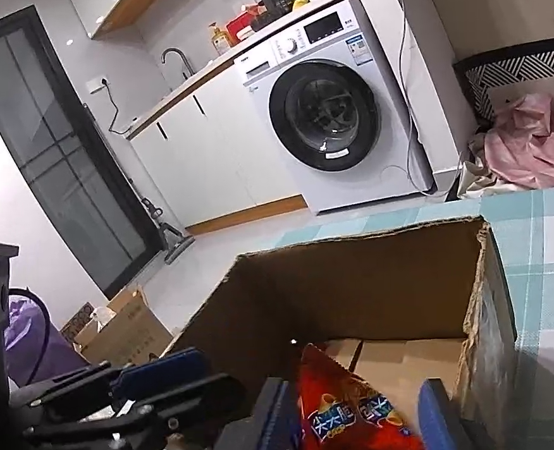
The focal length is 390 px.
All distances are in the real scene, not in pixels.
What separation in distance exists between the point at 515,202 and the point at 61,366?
53.03 inches

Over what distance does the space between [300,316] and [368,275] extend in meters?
0.086

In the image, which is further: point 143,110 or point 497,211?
point 143,110

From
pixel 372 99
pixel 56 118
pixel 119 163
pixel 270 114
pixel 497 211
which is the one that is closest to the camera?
pixel 497 211

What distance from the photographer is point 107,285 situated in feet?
7.591

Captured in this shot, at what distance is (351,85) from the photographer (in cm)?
138.0

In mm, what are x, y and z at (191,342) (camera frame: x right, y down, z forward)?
(-61, 77, 253)

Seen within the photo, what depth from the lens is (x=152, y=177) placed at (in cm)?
255.8

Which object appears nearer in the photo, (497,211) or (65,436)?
(65,436)

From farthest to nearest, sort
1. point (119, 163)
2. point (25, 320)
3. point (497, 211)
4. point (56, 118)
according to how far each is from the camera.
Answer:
point (119, 163)
point (56, 118)
point (25, 320)
point (497, 211)

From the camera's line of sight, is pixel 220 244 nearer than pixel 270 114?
No

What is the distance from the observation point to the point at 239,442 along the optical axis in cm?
8.0

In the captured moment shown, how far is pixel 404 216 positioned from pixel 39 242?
1.517 metres

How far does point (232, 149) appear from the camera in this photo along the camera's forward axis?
6.774ft

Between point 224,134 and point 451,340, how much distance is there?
6.317 feet

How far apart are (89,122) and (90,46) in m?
0.552

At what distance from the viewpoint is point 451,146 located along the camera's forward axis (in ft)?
4.529

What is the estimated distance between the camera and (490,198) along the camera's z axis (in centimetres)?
37.4

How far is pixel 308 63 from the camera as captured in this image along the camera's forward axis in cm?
142.2

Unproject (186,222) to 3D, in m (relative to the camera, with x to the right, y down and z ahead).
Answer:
(-0.628, -0.029, 2.662)

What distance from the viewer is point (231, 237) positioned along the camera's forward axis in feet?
7.505

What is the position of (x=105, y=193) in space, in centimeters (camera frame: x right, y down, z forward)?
(-112.1, -23.9, 235.5)

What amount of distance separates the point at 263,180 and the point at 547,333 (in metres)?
1.932
